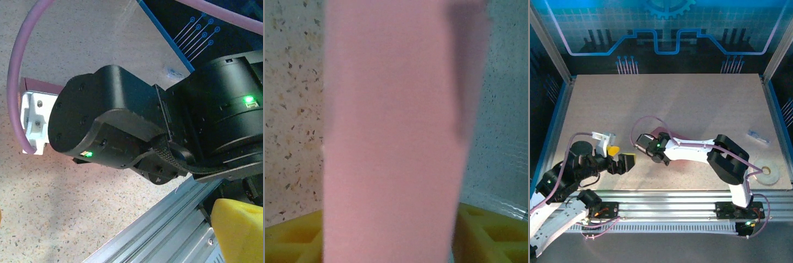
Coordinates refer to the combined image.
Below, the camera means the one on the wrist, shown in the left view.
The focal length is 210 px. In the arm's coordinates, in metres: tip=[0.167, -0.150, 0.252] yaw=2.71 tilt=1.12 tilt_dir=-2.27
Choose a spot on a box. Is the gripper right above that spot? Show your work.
Box: at (43, 86)
Going straight down, the gripper lands at: (15, 248)
Offset right in the picture ≈ -0.013 m (as if seen from straight overhead; perspective puts the point's pixel right of the landing spot)
Offset up in the picture ≈ 0.260 m
Picture right, in the arm's axes = (cos(yaw), sin(yaw)) = (cos(2.71), sin(2.71)) = (-0.908, 0.418)
Picture up, in the arm's axes = (-sin(yaw), cos(yaw)) = (-0.418, -0.908)
Move = offset right * picture right + offset up * picture up = -0.013 * (-0.908, 0.418) + 0.260 * (-0.418, -0.908) = (-0.097, -0.242) m
New position = tip + move = (0.167, -0.150) + (-0.097, -0.242) = (0.070, -0.392) m
Length of the move = sqrt((-0.097)^2 + (-0.242)^2) = 0.261 m
Lined up (within 0.02 m)? 0.261 >= 0.02, so no
